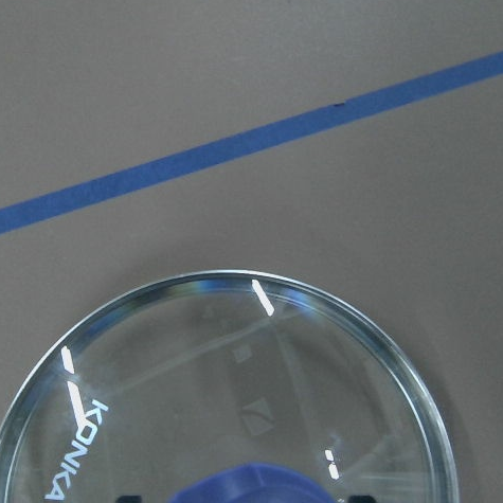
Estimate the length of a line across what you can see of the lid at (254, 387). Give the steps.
Physical span: about 16.0 cm
Endpoints: (22, 387), (424, 387)
Apparent span = 424 - 22 = 402 px
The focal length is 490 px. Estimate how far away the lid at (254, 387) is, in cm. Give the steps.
Distance = focal length * physical span / apparent span = 490 * 16.0 / 402 = 19.5 cm
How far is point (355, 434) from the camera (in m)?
0.20
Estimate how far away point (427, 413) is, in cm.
19.9
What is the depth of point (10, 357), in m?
0.20
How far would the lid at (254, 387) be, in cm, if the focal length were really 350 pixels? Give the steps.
Distance = focal length * physical span / apparent span = 350 * 16.0 / 402 = 13.9 cm
